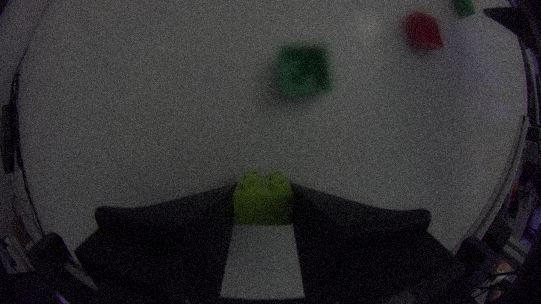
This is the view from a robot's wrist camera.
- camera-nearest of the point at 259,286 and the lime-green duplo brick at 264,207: lime-green duplo brick at 264,207
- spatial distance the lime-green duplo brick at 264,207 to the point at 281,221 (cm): 1.3
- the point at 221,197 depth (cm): 7.4
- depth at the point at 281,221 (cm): 9.7
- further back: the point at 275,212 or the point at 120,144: point at 120,144
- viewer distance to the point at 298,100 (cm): 14.8
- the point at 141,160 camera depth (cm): 15.7
